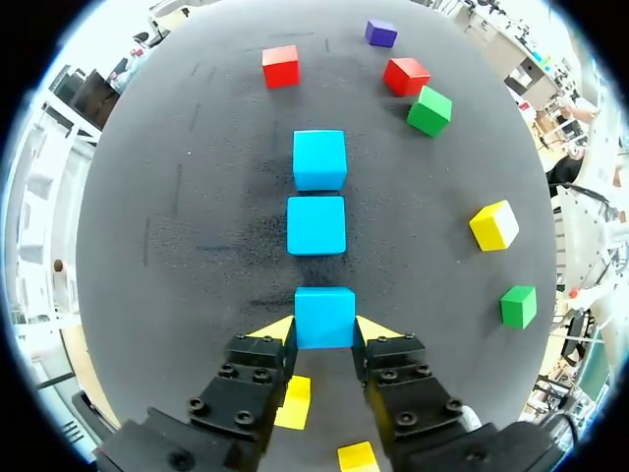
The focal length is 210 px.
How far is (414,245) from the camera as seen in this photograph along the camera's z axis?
5.51 inches

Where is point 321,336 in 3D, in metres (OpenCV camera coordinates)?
(-0.001, 0.049, 0.099)

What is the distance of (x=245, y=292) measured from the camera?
130 millimetres

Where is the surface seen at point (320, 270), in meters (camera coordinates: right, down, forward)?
(-0.002, 0.019, 0.134)

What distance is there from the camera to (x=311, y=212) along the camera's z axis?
0.11 meters

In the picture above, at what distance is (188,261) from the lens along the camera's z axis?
129 mm

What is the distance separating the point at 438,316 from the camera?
135mm

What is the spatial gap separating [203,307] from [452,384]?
223 millimetres

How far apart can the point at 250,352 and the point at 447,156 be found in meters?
0.20

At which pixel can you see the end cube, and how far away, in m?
[324, 317], 0.101 m

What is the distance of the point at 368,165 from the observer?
0.14 metres

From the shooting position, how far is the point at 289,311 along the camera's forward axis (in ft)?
0.43

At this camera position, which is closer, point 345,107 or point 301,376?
point 301,376

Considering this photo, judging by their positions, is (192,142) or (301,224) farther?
(192,142)

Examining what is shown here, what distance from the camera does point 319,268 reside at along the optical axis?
0.14 meters

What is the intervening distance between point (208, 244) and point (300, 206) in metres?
0.08

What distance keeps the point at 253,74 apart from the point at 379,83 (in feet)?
0.42

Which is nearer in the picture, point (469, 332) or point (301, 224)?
point (301, 224)
